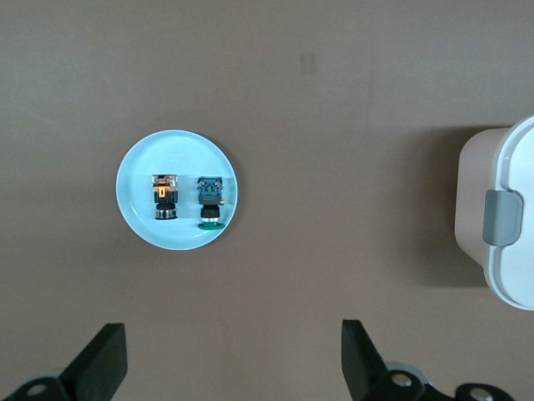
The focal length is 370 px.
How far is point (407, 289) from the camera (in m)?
0.59
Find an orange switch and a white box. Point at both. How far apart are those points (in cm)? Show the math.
Orange switch: pixel (164, 195), depth ≈ 53.3 cm
White box: pixel (530, 215), depth ≈ 41.0 cm
Offset across the image ≈ 44.7 cm
Depth offset = 53.3 − 41.0 = 12.3 cm
Total distance = √(offset across the image² + depth offset²) = √(44.7² + 12.3²) = 46.4 cm
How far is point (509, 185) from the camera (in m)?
0.41
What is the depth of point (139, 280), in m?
0.60
